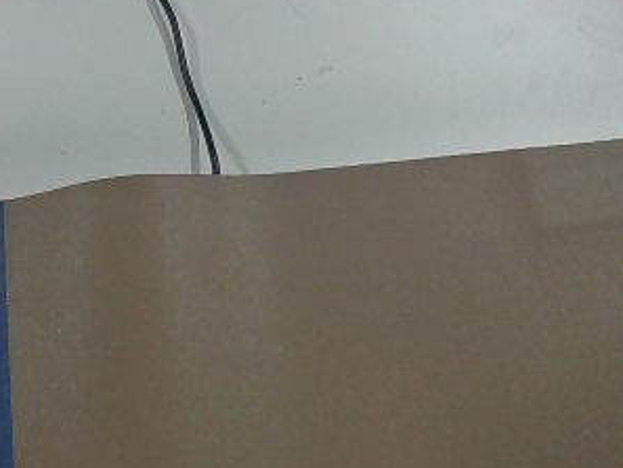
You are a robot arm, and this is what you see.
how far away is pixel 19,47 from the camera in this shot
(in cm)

49.9 cm

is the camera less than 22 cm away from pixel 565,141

No

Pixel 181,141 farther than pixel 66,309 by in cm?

14.1 cm

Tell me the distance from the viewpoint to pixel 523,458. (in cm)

33.8 cm

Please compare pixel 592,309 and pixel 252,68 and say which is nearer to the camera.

Pixel 592,309

